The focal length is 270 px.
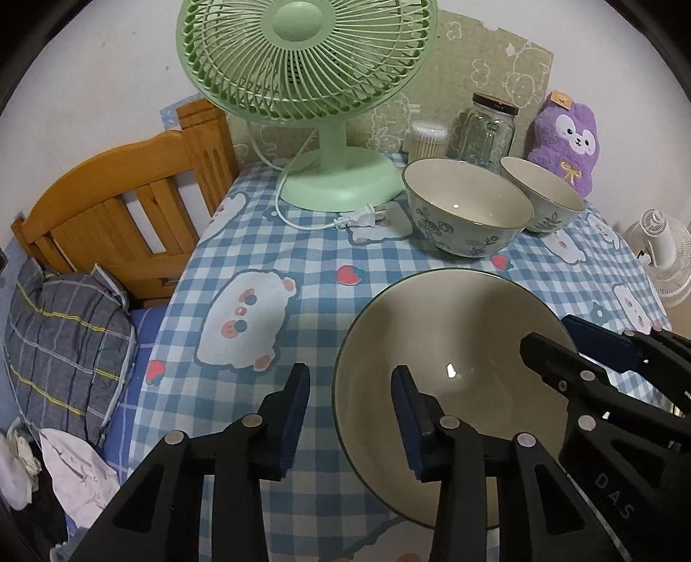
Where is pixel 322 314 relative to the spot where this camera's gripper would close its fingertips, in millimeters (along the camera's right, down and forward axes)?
(-20, -25, 77)

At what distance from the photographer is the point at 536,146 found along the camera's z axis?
33.2 centimetres

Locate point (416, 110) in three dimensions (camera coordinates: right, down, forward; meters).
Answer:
(0.110, -0.311, 0.341)

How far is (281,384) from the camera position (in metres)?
0.173

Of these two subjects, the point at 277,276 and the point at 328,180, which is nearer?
the point at 277,276

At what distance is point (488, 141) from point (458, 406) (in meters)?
0.353

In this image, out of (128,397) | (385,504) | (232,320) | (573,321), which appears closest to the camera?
(385,504)

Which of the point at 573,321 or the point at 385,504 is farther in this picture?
the point at 573,321

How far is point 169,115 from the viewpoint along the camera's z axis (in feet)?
0.956

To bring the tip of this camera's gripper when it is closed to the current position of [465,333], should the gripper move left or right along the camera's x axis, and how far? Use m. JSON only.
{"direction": "right", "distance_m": 0.070}

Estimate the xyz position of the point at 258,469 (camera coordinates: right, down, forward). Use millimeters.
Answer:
(-25, 47, 61)

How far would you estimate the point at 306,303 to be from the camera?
0.214 m

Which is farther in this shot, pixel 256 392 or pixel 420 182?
pixel 420 182

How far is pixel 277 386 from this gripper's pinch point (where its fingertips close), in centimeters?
6.8

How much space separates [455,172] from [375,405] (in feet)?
0.814

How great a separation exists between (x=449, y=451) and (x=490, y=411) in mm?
99

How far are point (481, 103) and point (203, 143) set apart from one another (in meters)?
0.426

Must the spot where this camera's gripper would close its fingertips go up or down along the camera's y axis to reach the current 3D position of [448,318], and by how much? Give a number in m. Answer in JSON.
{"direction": "up", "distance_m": 0.025}

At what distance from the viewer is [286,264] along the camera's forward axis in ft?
0.791

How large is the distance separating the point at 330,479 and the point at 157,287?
72.1 centimetres

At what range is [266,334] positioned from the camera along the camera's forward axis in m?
0.196

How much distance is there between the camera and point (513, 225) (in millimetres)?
213

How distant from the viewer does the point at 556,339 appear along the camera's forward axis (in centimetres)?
11.0

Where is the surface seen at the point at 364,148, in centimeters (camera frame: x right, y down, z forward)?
(2.8, -26.4, 40.0)

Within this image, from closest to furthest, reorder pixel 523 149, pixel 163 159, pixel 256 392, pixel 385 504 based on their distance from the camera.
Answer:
pixel 385 504 → pixel 256 392 → pixel 163 159 → pixel 523 149

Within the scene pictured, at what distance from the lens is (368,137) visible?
0.383 meters

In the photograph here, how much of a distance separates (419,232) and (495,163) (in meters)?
0.206
